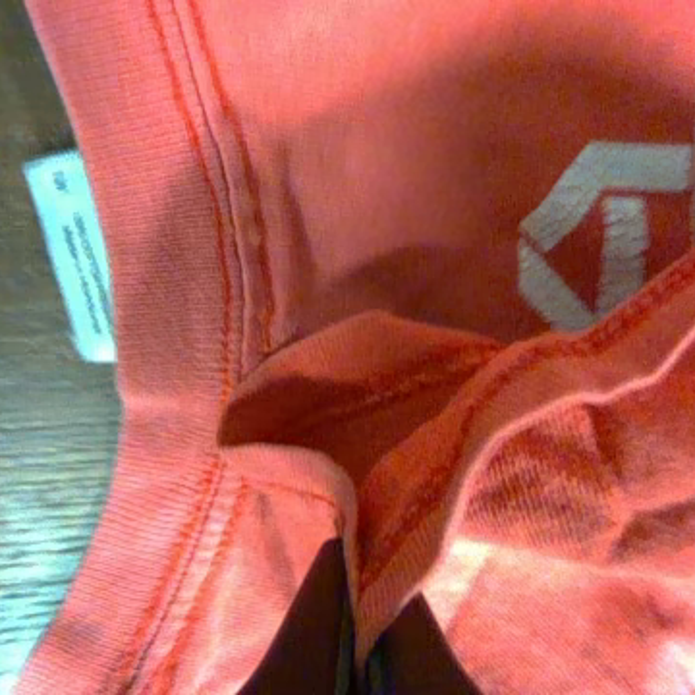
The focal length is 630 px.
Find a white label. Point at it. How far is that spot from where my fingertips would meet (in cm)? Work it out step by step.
Where the fingertips would meet: at (360, 570), depth ≈ 9.5 cm
White label: at (70, 251), depth ≈ 10.3 cm
Forward = object depth − fingertip depth = 10.3 − 9.5 = 0.8 cm
Right of the fingertips ≈ -4.8 cm
Down from the fingertips ≈ -5.0 cm
Total distance = √(forward² + right² + down²) = √(0.8² + (-4.8)² + (-5.0)²) = 7.0 cm
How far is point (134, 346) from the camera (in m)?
0.105
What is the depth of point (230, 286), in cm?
10.3
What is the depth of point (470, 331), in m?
0.110
